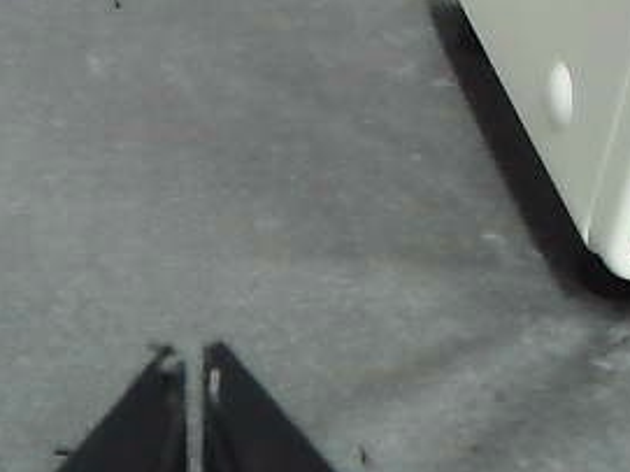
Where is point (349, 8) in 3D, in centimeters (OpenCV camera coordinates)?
(1.6, -10.0, 46.2)

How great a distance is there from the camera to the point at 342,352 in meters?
0.29

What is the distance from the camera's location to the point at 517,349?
0.989ft

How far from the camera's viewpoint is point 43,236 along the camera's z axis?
322 millimetres

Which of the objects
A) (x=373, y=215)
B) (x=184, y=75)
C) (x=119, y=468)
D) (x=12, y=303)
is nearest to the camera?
(x=119, y=468)

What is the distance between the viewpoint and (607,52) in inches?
10.58

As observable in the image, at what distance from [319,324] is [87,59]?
0.559ft

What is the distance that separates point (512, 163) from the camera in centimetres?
37.3

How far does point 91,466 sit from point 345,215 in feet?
0.84

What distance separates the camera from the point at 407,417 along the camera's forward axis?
279 millimetres

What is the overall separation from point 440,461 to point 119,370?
0.09m

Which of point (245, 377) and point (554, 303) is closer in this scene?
point (245, 377)

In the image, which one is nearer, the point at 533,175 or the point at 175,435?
the point at 175,435

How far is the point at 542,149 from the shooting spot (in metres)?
0.32

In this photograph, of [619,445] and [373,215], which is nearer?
[619,445]

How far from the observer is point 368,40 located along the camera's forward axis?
440 millimetres

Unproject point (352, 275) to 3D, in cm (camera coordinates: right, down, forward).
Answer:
(1.1, 1.2, 32.1)

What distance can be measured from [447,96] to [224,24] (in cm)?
10.2

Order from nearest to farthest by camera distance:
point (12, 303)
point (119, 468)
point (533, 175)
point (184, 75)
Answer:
point (119, 468), point (12, 303), point (533, 175), point (184, 75)

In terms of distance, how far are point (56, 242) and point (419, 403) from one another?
4.70 inches

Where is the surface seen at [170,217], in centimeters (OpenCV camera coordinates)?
(-4.6, -0.6, 33.5)

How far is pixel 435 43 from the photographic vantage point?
44.1 centimetres

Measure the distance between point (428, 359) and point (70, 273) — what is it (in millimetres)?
106
